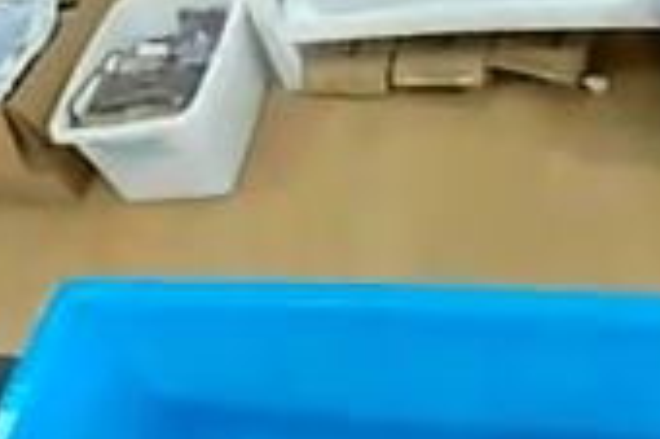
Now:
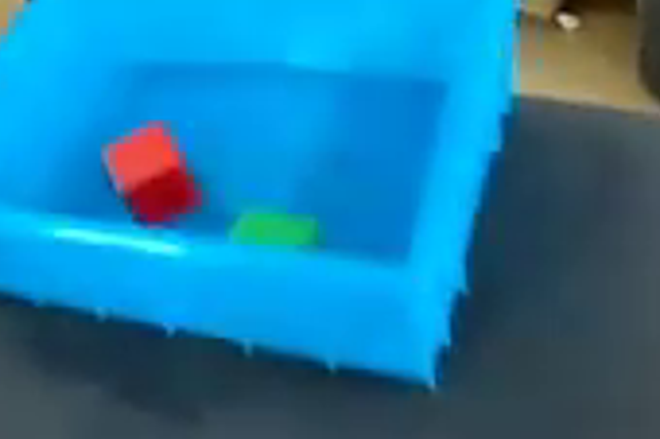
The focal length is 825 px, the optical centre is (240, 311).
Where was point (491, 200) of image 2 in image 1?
out of view
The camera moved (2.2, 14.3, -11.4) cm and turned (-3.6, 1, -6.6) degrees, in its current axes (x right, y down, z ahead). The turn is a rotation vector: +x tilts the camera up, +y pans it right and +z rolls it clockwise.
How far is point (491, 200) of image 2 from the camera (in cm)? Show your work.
In image 1: out of view, so can't triangulate
Depth ~ 31.9 cm
